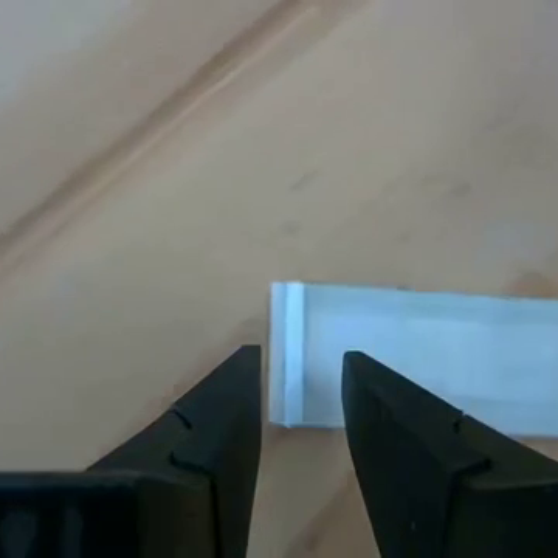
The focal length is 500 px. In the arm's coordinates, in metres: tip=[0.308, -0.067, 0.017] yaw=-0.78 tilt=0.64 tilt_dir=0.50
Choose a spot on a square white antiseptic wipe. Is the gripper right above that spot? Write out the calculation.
Square white antiseptic wipe: pixel (501, 354)
Going straight down, the gripper lands at: (282, 376)
Gap right in the image: about 0.058 m
Gap up in the image: about 0.005 m
Image right, in the arm's axes = (cos(yaw), sin(yaw)) = (cos(-0.78), sin(-0.78)) = (0.711, -0.703)
Image up, in the arm's axes = (-sin(yaw), cos(yaw)) = (0.703, 0.711)
Move = gap right * image right + gap up * image up = 0.058 * (0.711, -0.703) + 0.005 * (0.703, 0.711) = (0.045, -0.037) m
New position = tip + move = (0.308, -0.067) + (0.045, -0.037) = (0.353, -0.104) m
Length of the move = sqrt(0.045^2 + (-0.037)^2) = 0.058 m
Lined up (within 0.02 m)? 0.058 >= 0.02, so no
